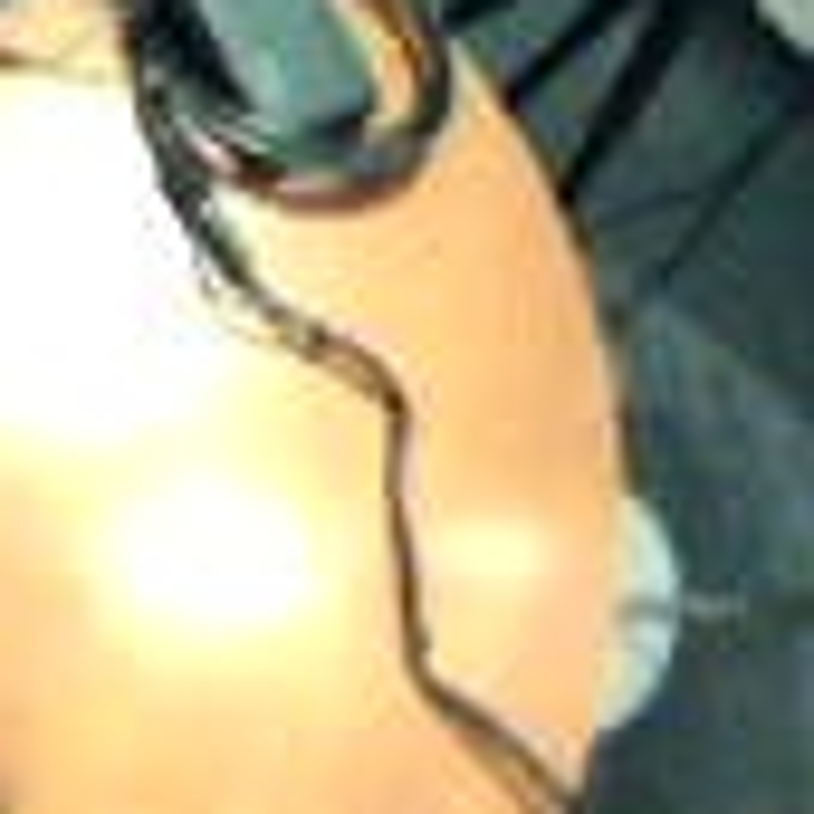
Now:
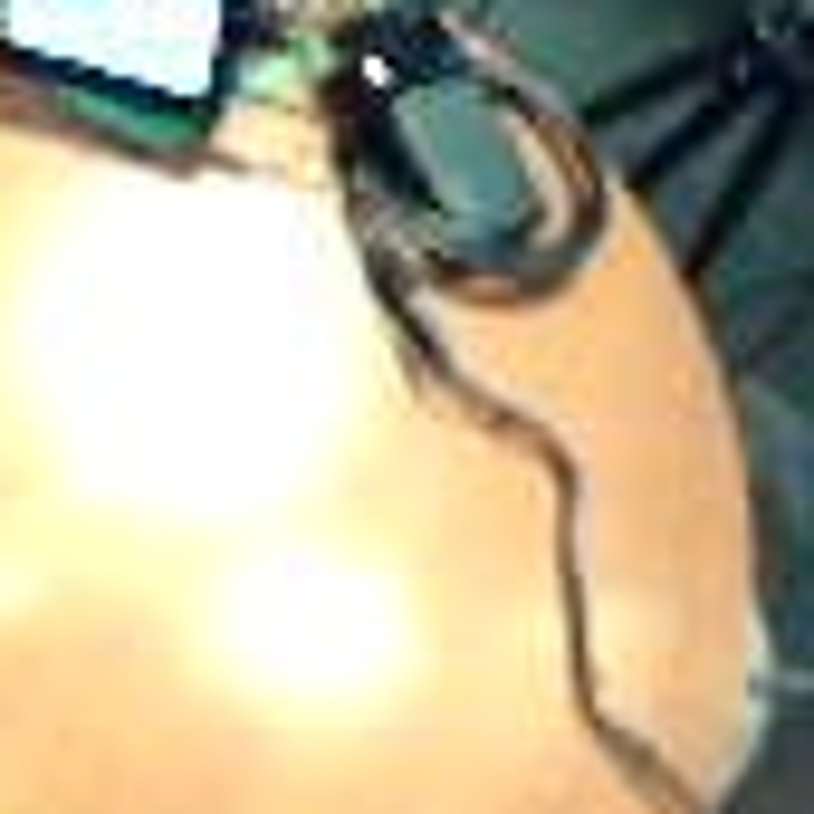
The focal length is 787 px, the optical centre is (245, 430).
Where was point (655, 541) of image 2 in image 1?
[506, 472]
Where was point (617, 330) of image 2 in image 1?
[464, 236]
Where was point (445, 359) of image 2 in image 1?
[246, 270]
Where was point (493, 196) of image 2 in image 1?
[312, 85]
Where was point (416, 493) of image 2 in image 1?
[211, 424]
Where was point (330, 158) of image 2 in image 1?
[118, 47]
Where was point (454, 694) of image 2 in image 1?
[261, 655]
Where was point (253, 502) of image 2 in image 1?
[19, 440]
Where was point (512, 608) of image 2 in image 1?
[328, 555]
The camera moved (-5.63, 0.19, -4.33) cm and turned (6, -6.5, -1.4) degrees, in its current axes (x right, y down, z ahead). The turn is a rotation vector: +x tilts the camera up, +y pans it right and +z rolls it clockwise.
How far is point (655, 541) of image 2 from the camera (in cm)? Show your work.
In image 1: (506, 472)
Lens distortion: too large to triangulate
Depth by eye ≈ 36.7 cm
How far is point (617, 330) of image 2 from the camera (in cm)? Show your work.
In image 1: (464, 236)
Lens distortion: too large to triangulate
Depth by eye ≈ 39.5 cm
